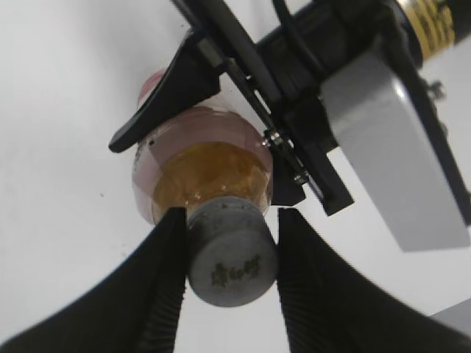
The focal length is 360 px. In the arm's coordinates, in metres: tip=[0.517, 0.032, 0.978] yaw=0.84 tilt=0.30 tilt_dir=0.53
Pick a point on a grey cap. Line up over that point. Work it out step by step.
Grey cap: at (232, 257)
Spot straight below the gripper: (233, 238)
Error right in the image ≈ -0.005 m
Error up in the image ≈ 0.006 m, after correcting for the viewing angle (in raw pixels, the point is below the landing spot)
Image right, in the arm's axes = (cos(yaw), sin(yaw)) = (cos(0.84), sin(0.84)) = (0.667, 0.745)
Image up, in the arm's axes = (-sin(yaw), cos(yaw)) = (-0.745, 0.667)
Move = error right · image right + error up · image up = -0.005 · (0.667, 0.745) + 0.006 · (-0.745, 0.667) = (-0.008, 0.000) m
Goal = tip + move = (0.517, 0.032) + (-0.008, 0.000) = (0.509, 0.032) m
Distance to move = √((-0.008)² + 0.000²) = 0.008 m
Lined up before moving (within 0.02 m)? 0.008 < 0.02, so yes
